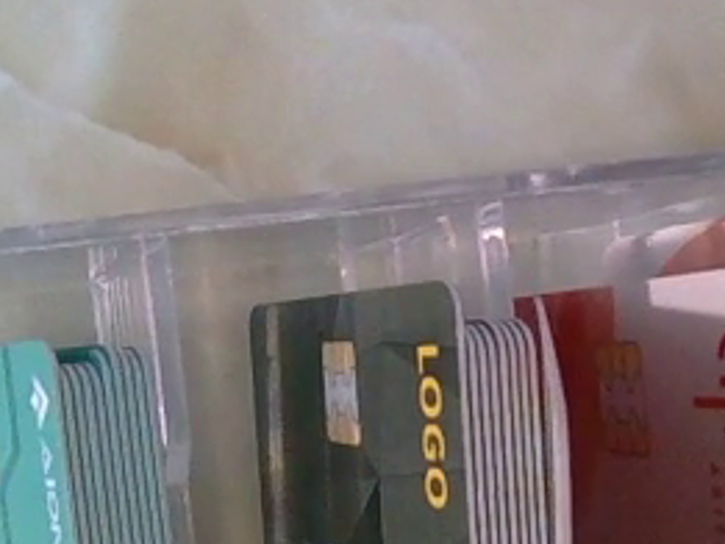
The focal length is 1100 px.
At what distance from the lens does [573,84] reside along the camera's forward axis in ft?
0.534

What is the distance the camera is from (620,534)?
0.097 metres

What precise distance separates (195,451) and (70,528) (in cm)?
5.6

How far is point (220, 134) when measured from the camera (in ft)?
0.540

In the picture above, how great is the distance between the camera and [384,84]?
16.4 cm

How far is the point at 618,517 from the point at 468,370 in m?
0.023

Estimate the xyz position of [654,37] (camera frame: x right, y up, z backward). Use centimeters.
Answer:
(4.4, 3.5, -16.3)

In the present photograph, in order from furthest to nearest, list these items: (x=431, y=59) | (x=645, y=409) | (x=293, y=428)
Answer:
(x=431, y=59)
(x=293, y=428)
(x=645, y=409)

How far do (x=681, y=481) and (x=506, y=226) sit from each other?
0.252 feet

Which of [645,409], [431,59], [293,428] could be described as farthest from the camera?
[431,59]

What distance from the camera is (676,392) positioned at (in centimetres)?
9.1

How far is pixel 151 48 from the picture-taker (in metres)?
0.166

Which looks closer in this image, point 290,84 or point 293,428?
point 293,428

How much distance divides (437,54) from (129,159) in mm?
47

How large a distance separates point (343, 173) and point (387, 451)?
0.070 m

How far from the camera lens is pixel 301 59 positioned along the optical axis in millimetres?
165

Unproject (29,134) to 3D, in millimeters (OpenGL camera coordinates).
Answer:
(-46, 19, -166)

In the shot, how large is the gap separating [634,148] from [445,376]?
0.276ft

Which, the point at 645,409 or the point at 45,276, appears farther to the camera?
the point at 45,276

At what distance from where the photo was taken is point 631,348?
0.096 meters

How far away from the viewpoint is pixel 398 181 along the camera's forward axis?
163 millimetres

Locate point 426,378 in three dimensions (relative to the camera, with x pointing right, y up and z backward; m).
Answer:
(0.006, -0.009, -0.093)
